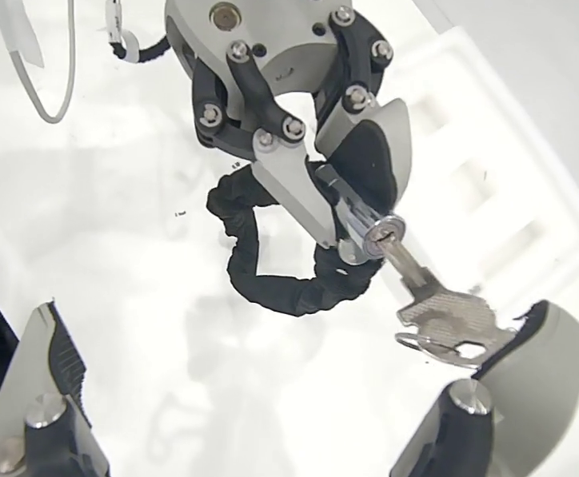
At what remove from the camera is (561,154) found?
1252mm

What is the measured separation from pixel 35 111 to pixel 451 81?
0.465 meters

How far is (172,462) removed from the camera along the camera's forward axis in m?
0.359

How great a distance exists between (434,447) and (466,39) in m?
0.501

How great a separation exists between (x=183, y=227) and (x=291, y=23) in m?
0.285

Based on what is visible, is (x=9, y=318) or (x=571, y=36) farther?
(x=571, y=36)

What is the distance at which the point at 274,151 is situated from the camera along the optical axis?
0.162 metres

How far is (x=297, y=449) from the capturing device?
382 millimetres

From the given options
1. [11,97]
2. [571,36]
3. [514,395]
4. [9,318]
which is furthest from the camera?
[571,36]

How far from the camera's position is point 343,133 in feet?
0.553

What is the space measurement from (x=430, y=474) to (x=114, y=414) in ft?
1.260

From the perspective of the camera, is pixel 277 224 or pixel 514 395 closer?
pixel 514 395

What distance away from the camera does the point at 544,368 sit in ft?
0.253

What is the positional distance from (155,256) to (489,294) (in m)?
0.364

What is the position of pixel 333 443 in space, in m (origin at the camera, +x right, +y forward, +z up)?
(0.046, 0.388, -0.220)

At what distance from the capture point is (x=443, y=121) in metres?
0.451

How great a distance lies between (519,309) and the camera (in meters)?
0.416

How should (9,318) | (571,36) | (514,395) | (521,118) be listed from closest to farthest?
1. (514,395)
2. (9,318)
3. (521,118)
4. (571,36)

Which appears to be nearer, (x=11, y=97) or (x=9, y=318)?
(x=9, y=318)

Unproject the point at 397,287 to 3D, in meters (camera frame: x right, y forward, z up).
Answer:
(0.120, 0.436, -0.056)

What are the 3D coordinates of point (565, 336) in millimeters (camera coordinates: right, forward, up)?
(58, 79, -21)

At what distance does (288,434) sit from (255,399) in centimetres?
5.1

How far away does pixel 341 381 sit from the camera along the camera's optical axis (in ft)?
1.326
